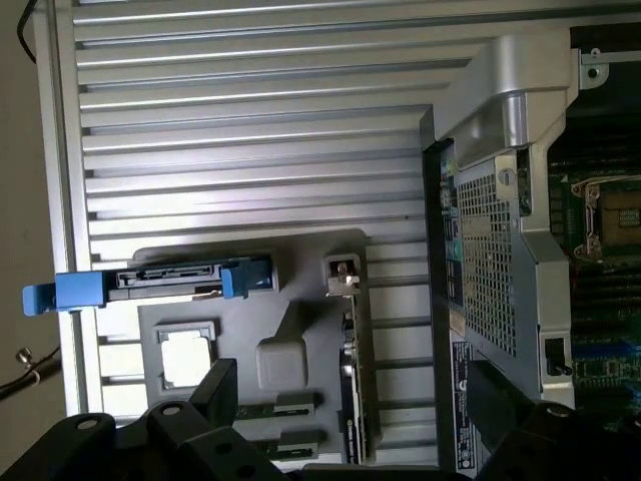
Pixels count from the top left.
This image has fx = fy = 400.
Would you say pixel 241,376 is behind pixel 512,152, depth-wise, from the camera's view? (Y/N)
Y.

Guess how far pixel 225,217 is from the lens.
374 mm.

Can you measure pixel 155,382 to pixel 225,217?
168 mm.

Looking at this photo, what's the depth of pixel 156,51?
374 mm.

